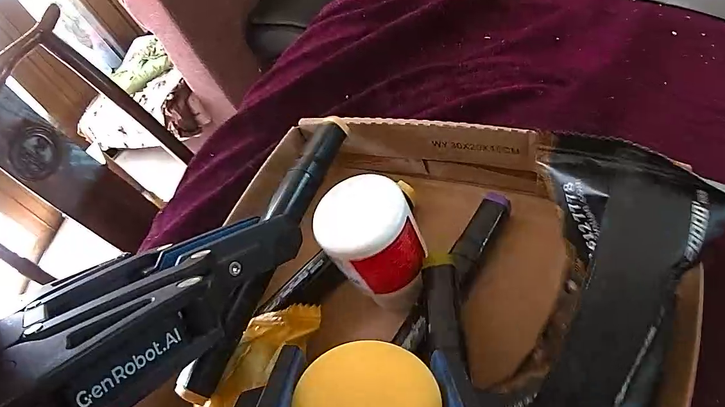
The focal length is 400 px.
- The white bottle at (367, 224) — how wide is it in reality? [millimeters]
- Somewhere near 32 mm.
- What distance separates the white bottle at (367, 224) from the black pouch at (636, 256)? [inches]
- approx 3.3 in
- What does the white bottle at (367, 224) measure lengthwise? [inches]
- 1.8 in.
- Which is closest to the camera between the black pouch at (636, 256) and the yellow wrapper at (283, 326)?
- The black pouch is closer.
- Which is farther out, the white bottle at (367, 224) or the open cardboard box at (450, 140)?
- The open cardboard box is deeper.
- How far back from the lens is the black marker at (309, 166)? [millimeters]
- 173 mm from the camera.
